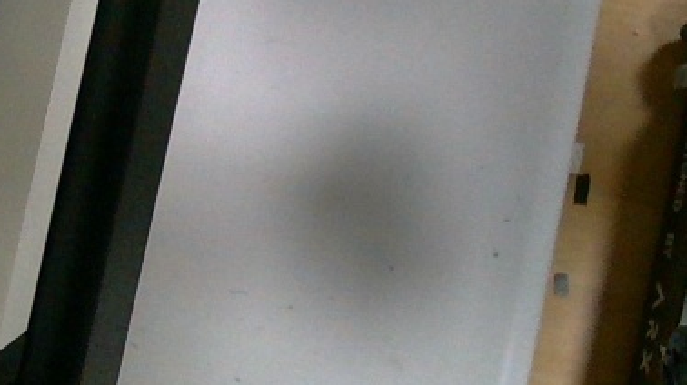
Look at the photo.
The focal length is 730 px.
claw alignment to the similar black bar at <133, 84>:
1.0in to the left / 1.6in up
sensor-to-similar black bar at <133, 84> distance:
2.8in
